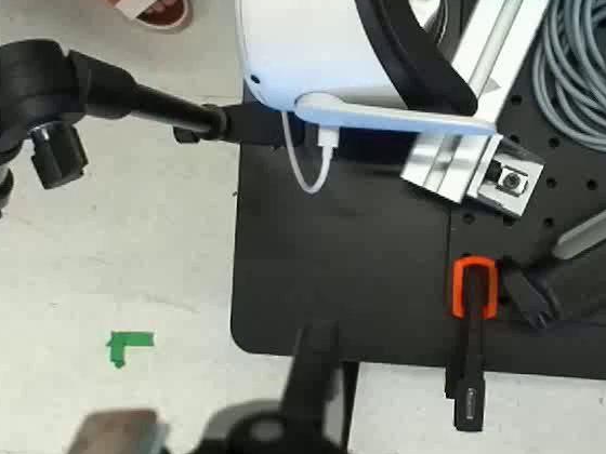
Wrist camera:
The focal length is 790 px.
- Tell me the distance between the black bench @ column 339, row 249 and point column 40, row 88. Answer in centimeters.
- 27.6 centimeters
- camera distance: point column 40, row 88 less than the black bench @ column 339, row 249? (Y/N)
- Y
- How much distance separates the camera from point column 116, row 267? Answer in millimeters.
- 1434 millimeters
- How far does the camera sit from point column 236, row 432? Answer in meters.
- 0.114 meters
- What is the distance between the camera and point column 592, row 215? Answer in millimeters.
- 536 millimeters
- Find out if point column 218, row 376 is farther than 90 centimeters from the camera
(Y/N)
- Y
